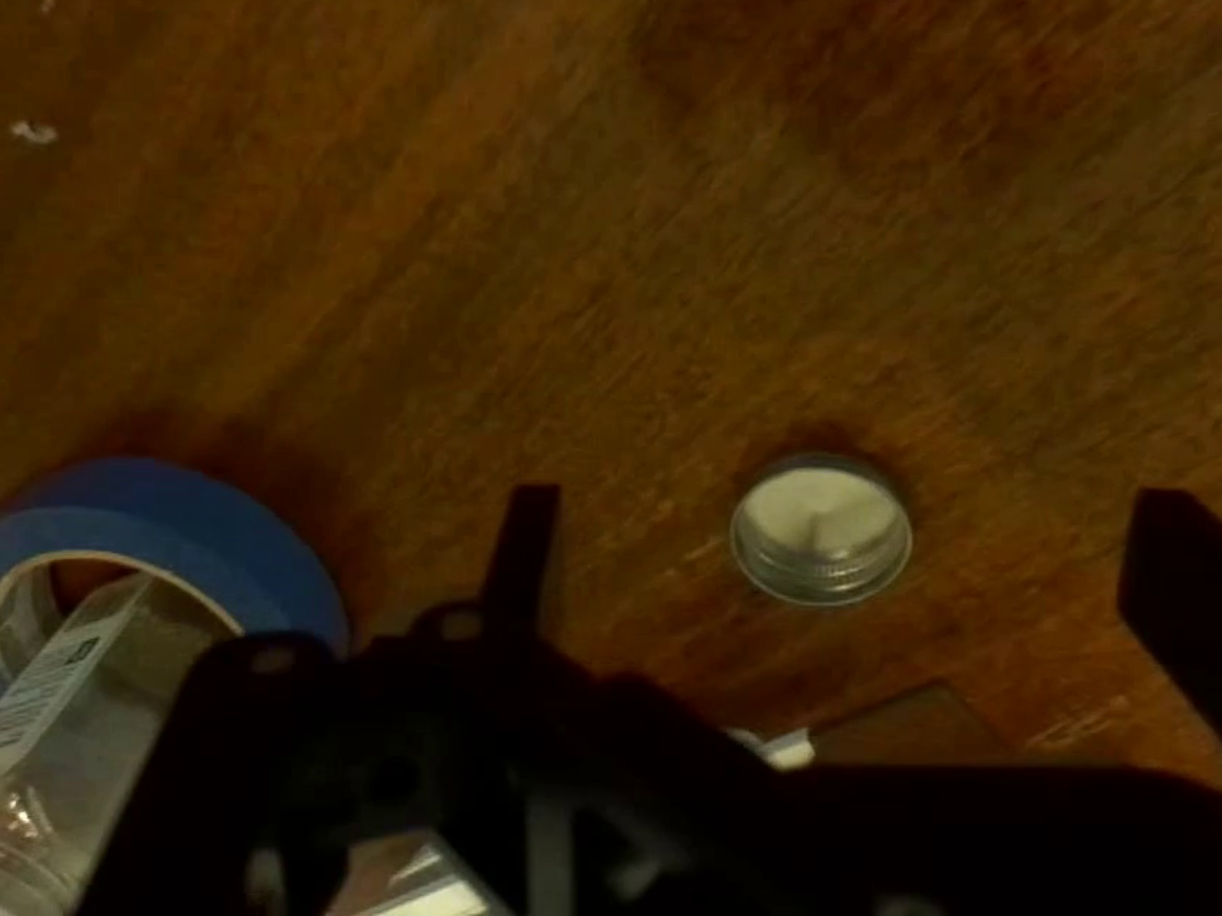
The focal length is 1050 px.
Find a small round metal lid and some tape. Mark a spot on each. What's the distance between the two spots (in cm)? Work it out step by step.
Small round metal lid: pixel (819, 530), depth ≈ 26.9 cm
Tape: pixel (192, 525), depth ≈ 27.4 cm
Gap across the image ≈ 16.3 cm
Depth gap = 27.4 − 26.9 = 0.5 cm
Straight-line distance = √(gap across the image² + depth gap²) = √(16.3² + 0.5²) = 16.3 cm
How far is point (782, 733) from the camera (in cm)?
31.5
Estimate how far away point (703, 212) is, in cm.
22.7
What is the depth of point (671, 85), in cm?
21.3
